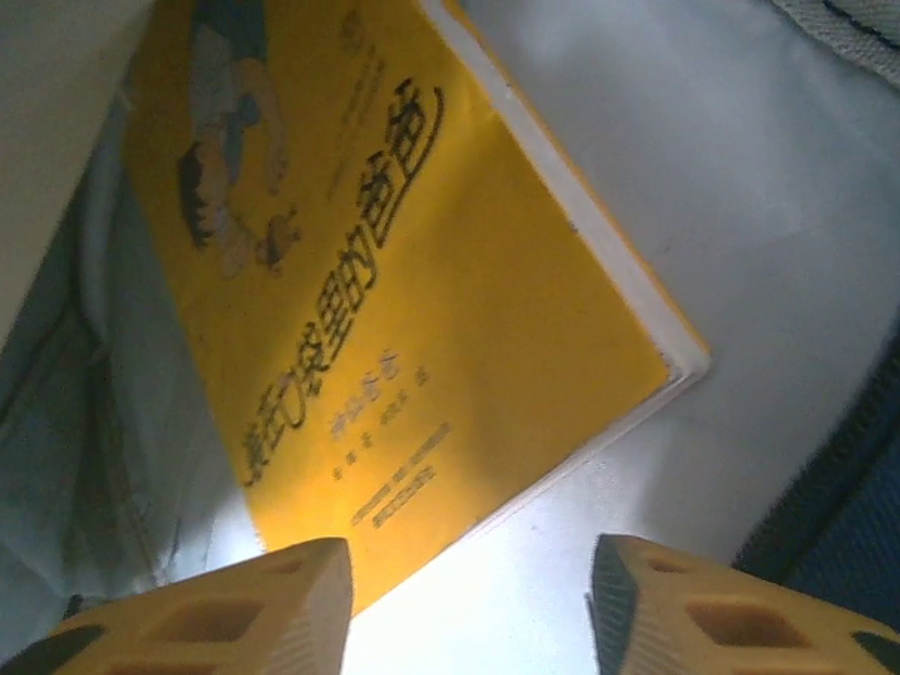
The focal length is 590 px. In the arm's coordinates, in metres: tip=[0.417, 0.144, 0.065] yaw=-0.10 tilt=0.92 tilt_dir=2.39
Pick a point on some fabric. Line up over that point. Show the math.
Fabric: at (897, 37)
Going straight down, the gripper lands at: (649, 512)
Offset right in the picture ≈ 0.049 m
Offset up in the picture ≈ 0.084 m
Picture right, in the arm's axes = (cos(yaw), sin(yaw)) = (cos(-0.10), sin(-0.10)) = (0.995, -0.100)
Picture up, in the arm's axes = (-sin(yaw), cos(yaw)) = (0.100, 0.995)
Move = offset right * picture right + offset up * picture up = 0.049 * (0.995, -0.100) + 0.084 * (0.100, 0.995) = (0.057, 0.079) m
Goal = tip + move = (0.417, 0.144) + (0.057, 0.079) = (0.474, 0.223) m
Length of the move = sqrt(0.057^2 + 0.079^2) = 0.097 m
Lined up before moving (within 0.02 m)? 0.097 >= 0.02, so no
